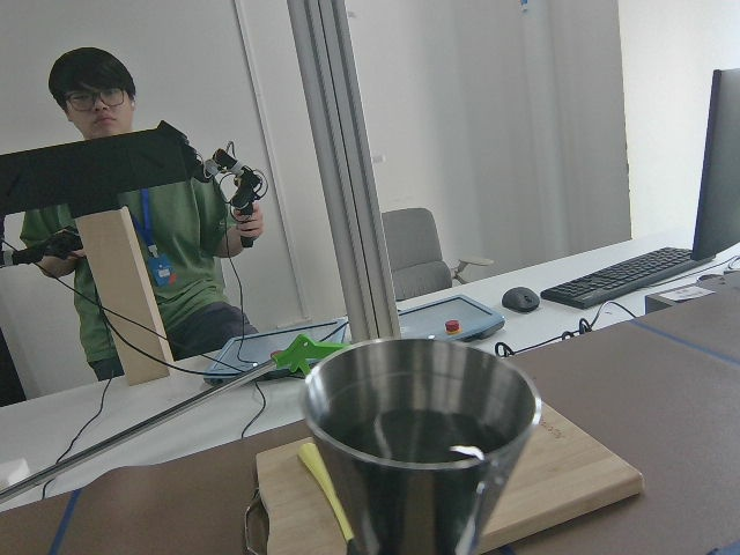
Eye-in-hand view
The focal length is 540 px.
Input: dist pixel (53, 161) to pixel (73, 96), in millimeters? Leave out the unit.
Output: 437
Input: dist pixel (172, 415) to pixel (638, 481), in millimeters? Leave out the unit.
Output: 719
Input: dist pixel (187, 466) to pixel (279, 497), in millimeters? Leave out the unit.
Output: 176
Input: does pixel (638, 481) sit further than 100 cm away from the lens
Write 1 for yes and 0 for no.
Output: 0
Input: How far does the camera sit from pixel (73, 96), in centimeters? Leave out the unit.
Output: 143
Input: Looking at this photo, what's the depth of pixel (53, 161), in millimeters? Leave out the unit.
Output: 1098
